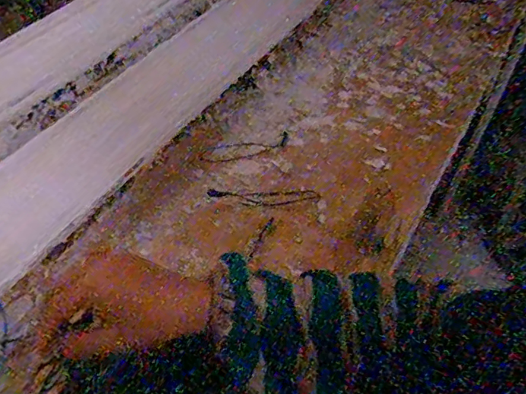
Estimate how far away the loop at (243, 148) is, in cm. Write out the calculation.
Opposite edges: (199, 159), (289, 139)
Real span ~ 12.0 cm
Apparent span = sqrt((289 - 199)**2 + (159 - 139)**2) = 92 px
Focal length ~ 470 px
Depth = focal length * real span / apparent span = 470 * 12.0 / 92 = 61.3 cm
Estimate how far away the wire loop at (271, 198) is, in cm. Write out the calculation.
Opposite edges: (207, 196), (320, 198)
Real span ~ 13.3 cm
Apparent span = sqrt((320 - 207)**2 + (198 - 196)**2) = 113 px
Depth = focal length * real span / apparent span = 470 * 13.3 / 113 = 55.3 cm
